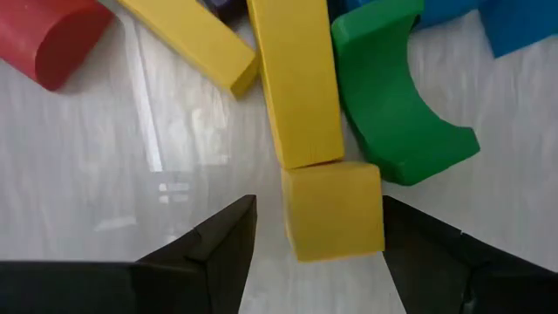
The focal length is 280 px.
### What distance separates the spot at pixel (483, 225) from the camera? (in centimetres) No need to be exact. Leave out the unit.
13

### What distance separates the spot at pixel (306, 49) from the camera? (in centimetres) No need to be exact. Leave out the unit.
9

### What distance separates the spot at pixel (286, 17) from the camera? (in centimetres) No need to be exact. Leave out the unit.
9

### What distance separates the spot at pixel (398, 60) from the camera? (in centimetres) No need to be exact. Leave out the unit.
10

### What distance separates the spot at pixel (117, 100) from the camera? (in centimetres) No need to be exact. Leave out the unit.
11

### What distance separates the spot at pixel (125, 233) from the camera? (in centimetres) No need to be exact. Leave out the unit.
12

